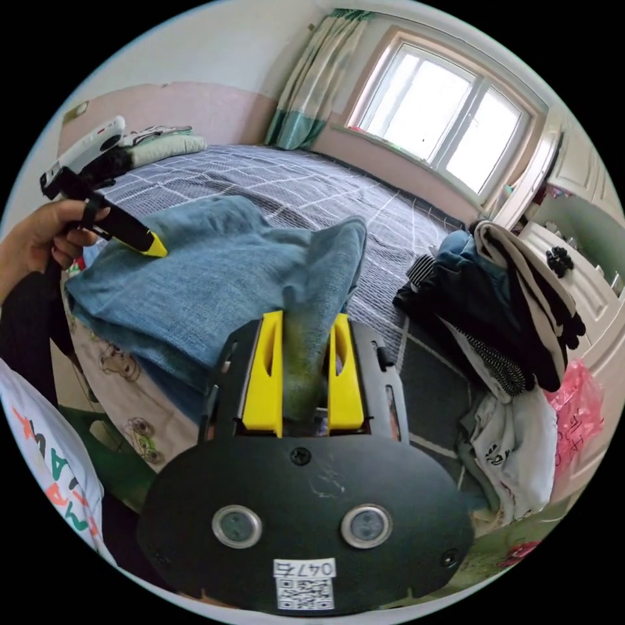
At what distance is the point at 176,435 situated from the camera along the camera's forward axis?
0.374 ft

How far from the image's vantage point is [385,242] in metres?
0.462

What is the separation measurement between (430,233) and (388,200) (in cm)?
32.9

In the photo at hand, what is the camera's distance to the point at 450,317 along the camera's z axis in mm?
221

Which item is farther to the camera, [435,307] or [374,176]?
[374,176]

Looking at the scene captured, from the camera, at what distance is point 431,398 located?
20.9 cm

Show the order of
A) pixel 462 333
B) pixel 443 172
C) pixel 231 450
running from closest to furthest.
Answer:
pixel 231 450
pixel 462 333
pixel 443 172

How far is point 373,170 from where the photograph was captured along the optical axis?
1271 millimetres

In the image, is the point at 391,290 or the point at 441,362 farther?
the point at 391,290

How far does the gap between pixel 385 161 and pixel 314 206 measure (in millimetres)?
1383

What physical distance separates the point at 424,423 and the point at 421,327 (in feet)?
0.541

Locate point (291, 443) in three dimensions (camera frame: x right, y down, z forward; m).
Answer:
(-0.007, 0.039, 0.048)

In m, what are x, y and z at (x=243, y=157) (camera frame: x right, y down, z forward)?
(-0.354, -0.781, 0.659)

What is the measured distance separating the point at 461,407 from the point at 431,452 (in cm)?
10.5

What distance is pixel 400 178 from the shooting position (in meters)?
1.229

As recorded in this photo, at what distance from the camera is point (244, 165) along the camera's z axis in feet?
1.831

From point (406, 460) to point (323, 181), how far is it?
92.3 cm

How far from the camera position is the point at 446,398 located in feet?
0.706

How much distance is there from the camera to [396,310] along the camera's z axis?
29.8 centimetres

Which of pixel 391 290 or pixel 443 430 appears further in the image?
pixel 391 290

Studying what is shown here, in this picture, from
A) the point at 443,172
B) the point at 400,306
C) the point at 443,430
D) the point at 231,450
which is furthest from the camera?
the point at 443,172

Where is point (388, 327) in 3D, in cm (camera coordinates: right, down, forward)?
(11.5, 1.7, 26.8)

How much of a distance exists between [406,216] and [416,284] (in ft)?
2.609
